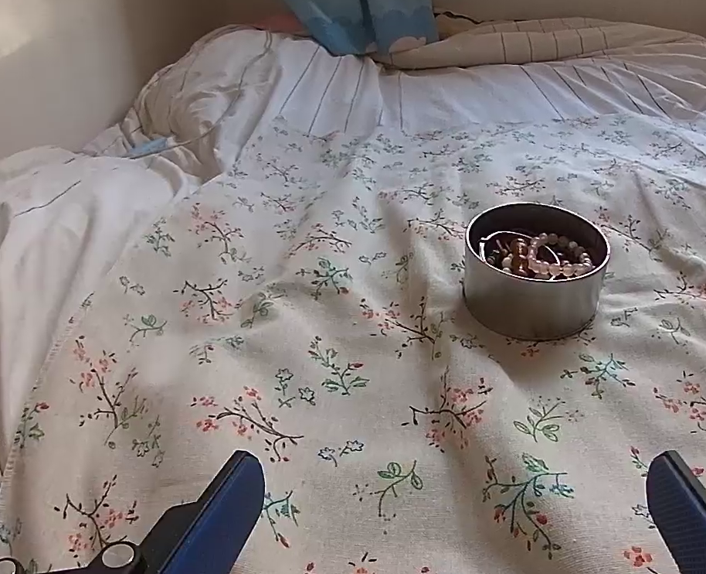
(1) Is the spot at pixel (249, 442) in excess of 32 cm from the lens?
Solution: No.
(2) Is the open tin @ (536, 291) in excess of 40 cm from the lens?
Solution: No.
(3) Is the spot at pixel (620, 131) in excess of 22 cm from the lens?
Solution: Yes.
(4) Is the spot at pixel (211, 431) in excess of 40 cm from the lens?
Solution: No.
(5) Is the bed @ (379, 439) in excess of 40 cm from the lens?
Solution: No.
